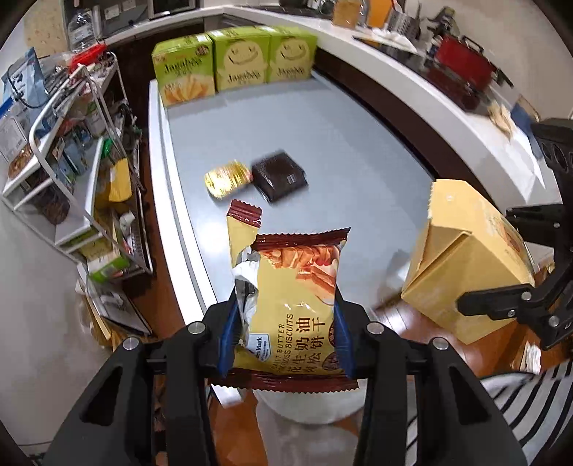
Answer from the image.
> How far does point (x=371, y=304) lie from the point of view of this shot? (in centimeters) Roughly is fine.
That's 20 cm.
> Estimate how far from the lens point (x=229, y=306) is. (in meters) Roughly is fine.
Estimated at 0.09 m.
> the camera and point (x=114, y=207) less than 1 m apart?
yes
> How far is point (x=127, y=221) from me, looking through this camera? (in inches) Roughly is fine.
Roughly 28 in from the viewpoint.
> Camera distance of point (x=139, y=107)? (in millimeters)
That's 1032 mm.
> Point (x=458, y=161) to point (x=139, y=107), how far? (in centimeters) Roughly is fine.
Best guess: 158 cm.
